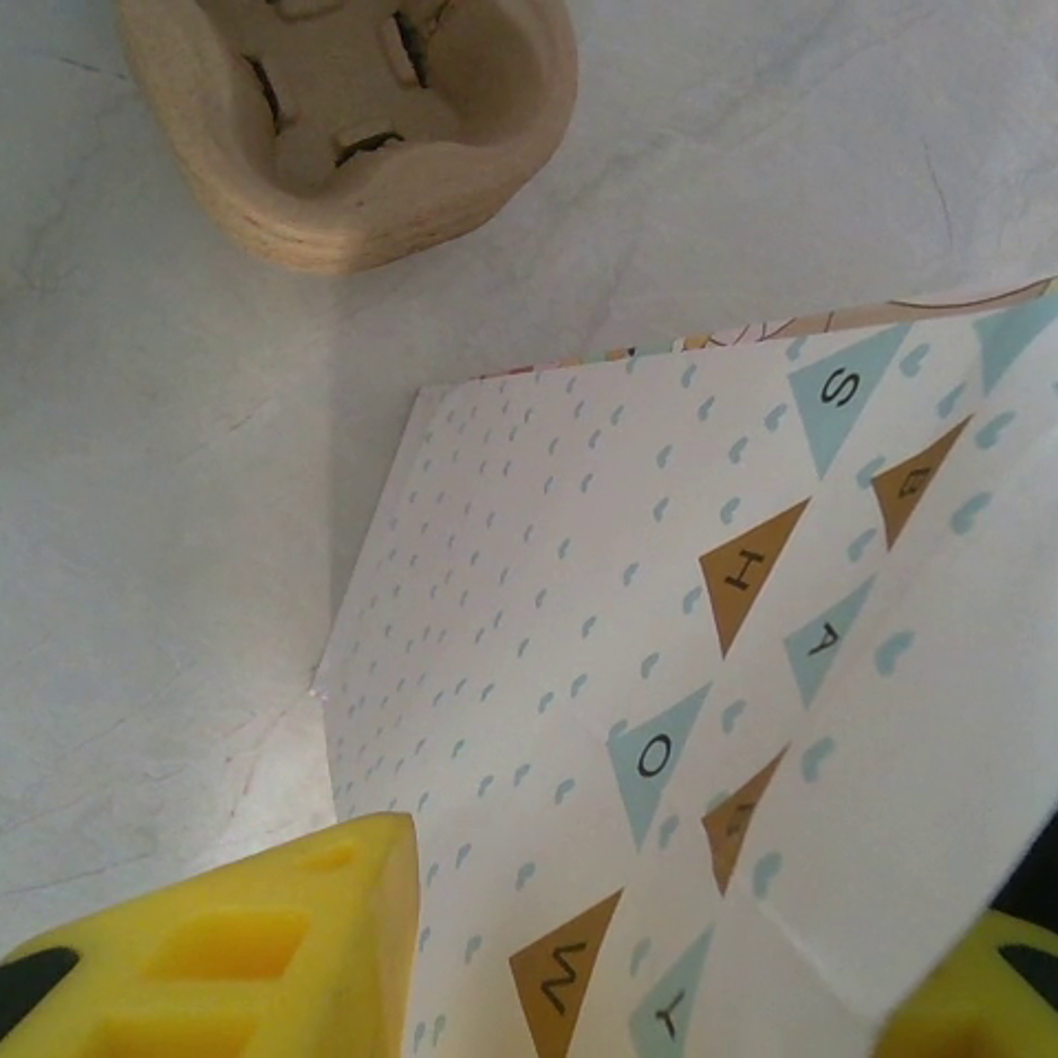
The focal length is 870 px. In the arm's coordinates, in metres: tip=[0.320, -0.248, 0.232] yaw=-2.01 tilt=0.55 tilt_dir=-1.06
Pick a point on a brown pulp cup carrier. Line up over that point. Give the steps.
Brown pulp cup carrier: at (349, 133)
Going straight down, the gripper lands at: (537, 859)
Gap right in the picture ≈ 0.005 m (measured parallel to the ground, though from here the point appears left of the landing spot)
Gap up in the picture ≈ 0.148 m
Picture right, in the arm's axes = (cos(yaw), sin(yaw)) = (cos(-2.01), sin(-2.01)) = (-0.425, -0.905)
Picture up, in the arm's axes = (-sin(yaw), cos(yaw)) = (0.905, -0.425)
Move = gap right * picture right + gap up * picture up = 0.005 * (-0.425, -0.905) + 0.148 * (0.905, -0.425) = (0.132, -0.067) m
Target = tip + move = (0.320, -0.248) + (0.132, -0.067) = (0.452, -0.315) m
Length of the move = sqrt(0.132^2 + (-0.067)^2) = 0.148 m
Lined up already (within 0.02 m)? 0.148 >= 0.02, so no
